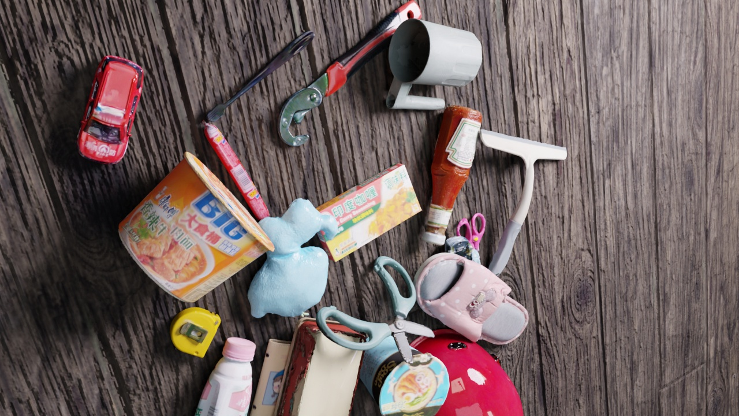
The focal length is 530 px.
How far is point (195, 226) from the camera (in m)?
0.549
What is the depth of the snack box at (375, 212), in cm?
75.9
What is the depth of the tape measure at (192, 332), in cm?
67.6
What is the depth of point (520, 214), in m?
0.841
